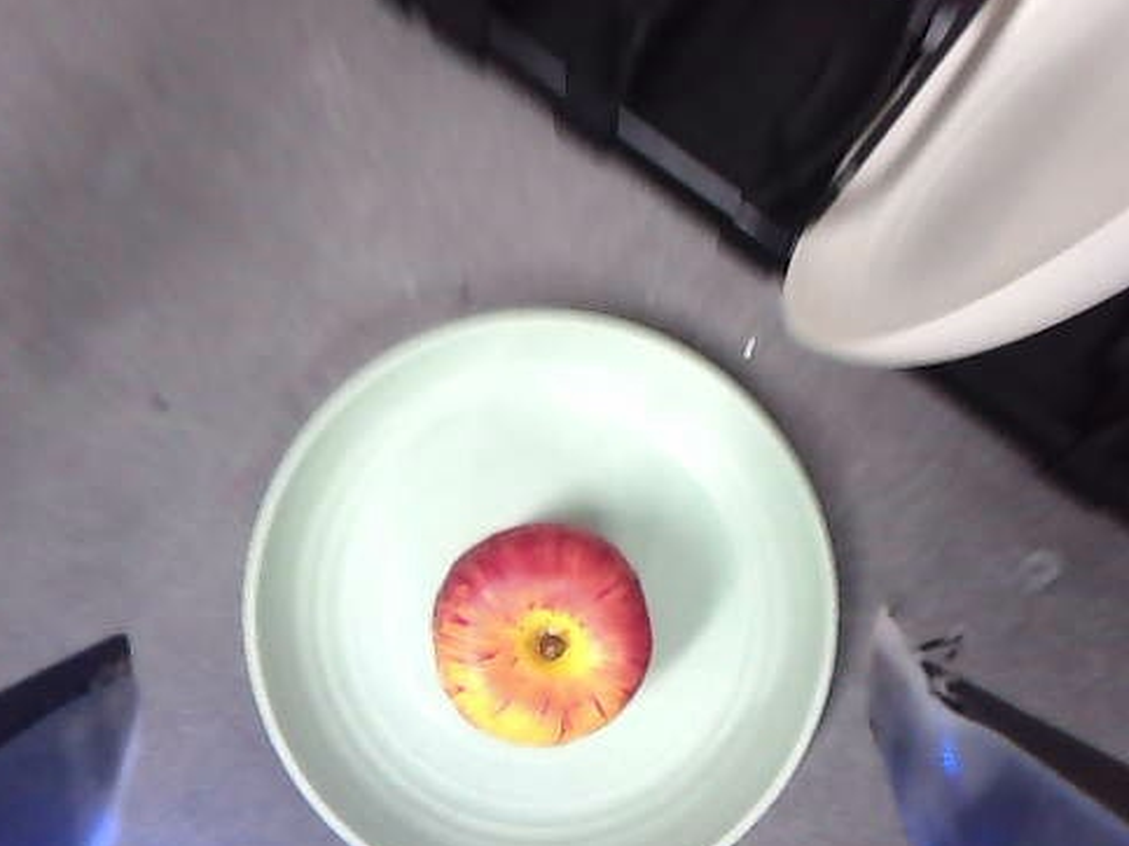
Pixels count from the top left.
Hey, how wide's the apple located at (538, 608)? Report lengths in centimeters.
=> I'd put it at 6.5 centimeters.
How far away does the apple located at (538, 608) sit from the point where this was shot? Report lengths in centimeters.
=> Approximately 31.3 centimeters.
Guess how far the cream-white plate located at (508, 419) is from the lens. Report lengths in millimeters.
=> It's roughly 384 millimeters from the lens.
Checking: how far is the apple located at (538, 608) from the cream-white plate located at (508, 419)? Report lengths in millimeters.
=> Looks like 94 millimeters.
